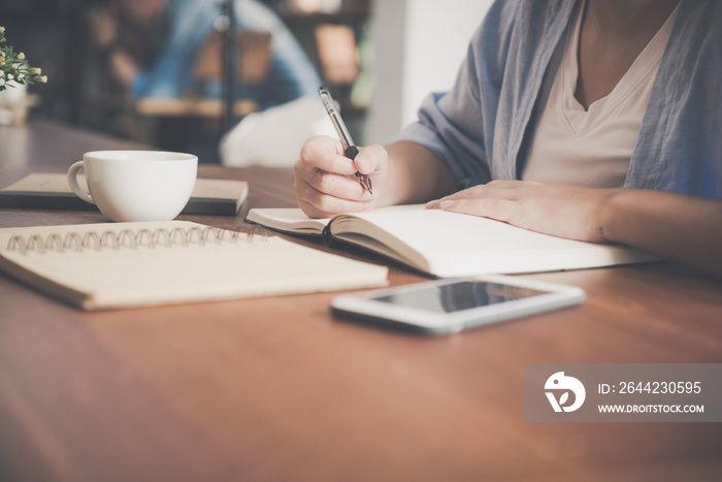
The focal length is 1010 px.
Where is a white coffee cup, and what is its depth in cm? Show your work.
Pixel: (136, 183)
Edge pixels: (68, 181), (194, 185)
Apparent size = √((194 - 68)² + (185 - 181)²) = 126 px
Physical size ≈ 9.2 cm
Depth = focal length × physical size / apparent size = 1010 × 9.2 / 126 = 73.7 cm
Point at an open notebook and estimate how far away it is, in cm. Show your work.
Pixel: (452, 242)
Edge pixels: (248, 217), (653, 260)
Apparent size = √((653 - 248)² + (260 - 217)²) = 407 px
Physical size ≈ 27.1 cm
Depth = focal length × physical size / apparent size = 1010 × 27.1 / 407 = 67.3 cm
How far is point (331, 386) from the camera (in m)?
0.477
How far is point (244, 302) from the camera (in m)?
0.570
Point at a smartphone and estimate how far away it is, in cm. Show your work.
Pixel: (455, 302)
Edge pixels: (331, 309), (583, 294)
Apparent size = √((583 - 331)² + (309 - 294)²) = 252 px
Physical size ≈ 13.9 cm
Depth = focal length × physical size / apparent size = 1010 × 13.9 / 252 = 55.7 cm
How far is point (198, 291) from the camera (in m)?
0.563
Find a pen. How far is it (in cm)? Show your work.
Pixel: (342, 134)
Edge pixels: (321, 86), (370, 193)
Apparent size = √((370 - 321)² + (193 - 86)²) = 118 px
Physical size ≈ 9.4 cm
Depth = focal length × physical size / apparent size = 1010 × 9.4 / 118 = 80.5 cm
